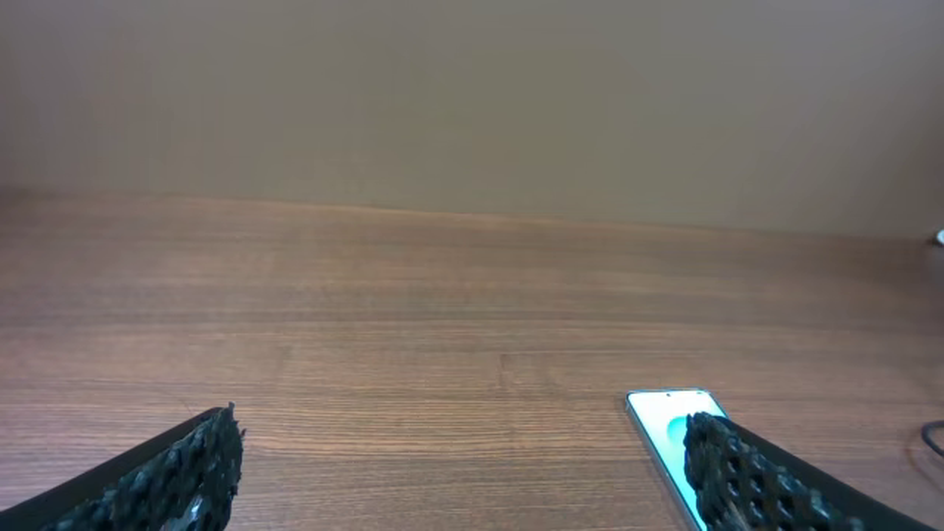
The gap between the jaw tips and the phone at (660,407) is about 29.3 centimeters.
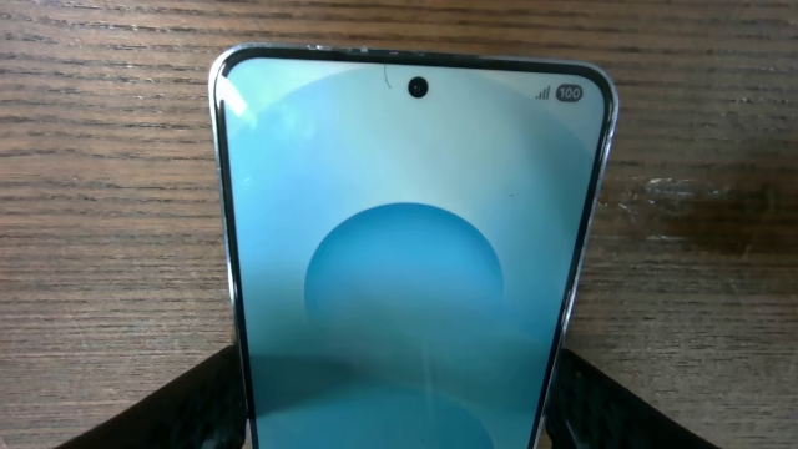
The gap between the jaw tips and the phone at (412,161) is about 5.1 centimeters.
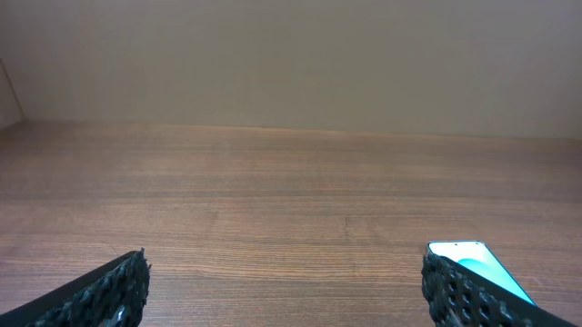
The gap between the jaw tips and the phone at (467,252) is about 31.2 centimeters.
